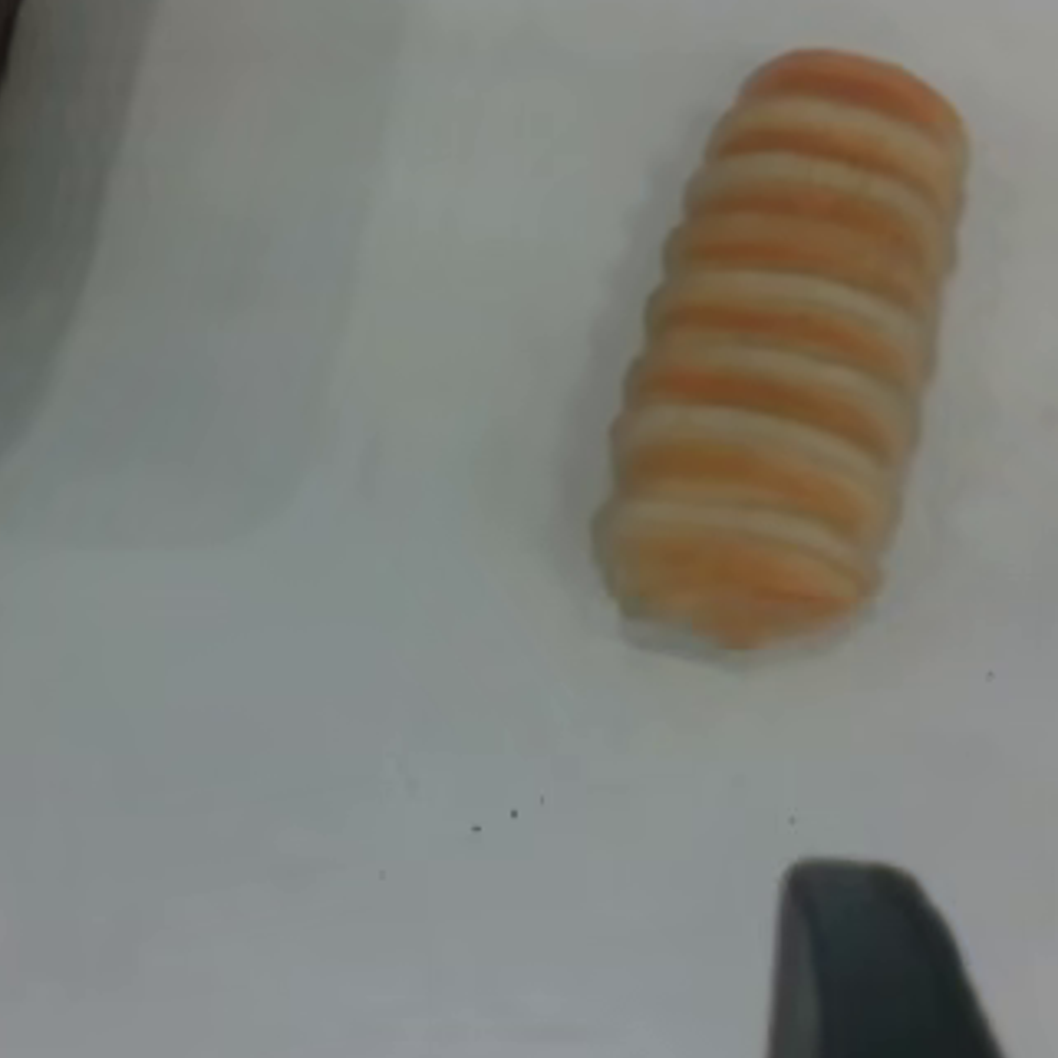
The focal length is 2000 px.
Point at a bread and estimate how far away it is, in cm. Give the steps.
Location: (786, 344)
Edges: (708, 648), (867, 56)
Size in the image = sqrt((867 - 708)**2 + (648 - 56)**2) = 613 px
Actual size ~ 14.4 cm
Depth = focal length * actual size / size in the image = 2000 * 14.4 / 613 = 47.0 cm
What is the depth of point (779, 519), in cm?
42.0
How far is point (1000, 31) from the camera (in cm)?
51.6
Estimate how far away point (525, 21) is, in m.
0.52
